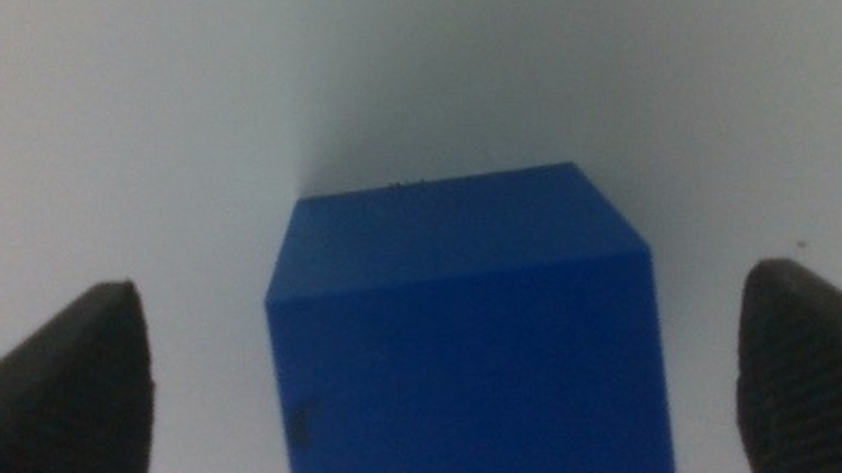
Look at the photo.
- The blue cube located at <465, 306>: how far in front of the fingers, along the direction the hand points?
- About 1.5 centimetres along the axis.
